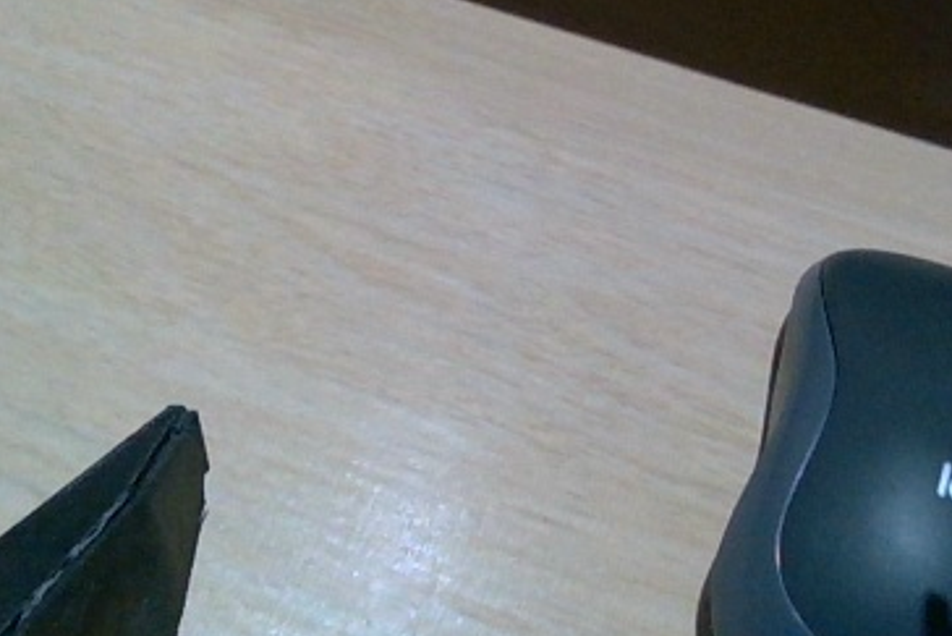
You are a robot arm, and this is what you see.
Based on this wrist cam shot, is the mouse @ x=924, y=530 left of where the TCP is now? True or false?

false

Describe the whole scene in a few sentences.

The view looks down on a light wood-grain table, with a dark area beyond its edge at the top right. A dark grey or black computer mouse with part of some white lettering is cut off at the right side. A black, pointed piece that looks like a gripper finger pokes in from the lower left, and light reflects off the table near the bottom.

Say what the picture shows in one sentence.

A dark computer mouse, partly cut off by the right edge, sits on a light wood-grain table, with a black pointed gripper finger at the lower left.

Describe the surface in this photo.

It is a pale, light-brown tabletop with a fine wood grain and a slight sheen.

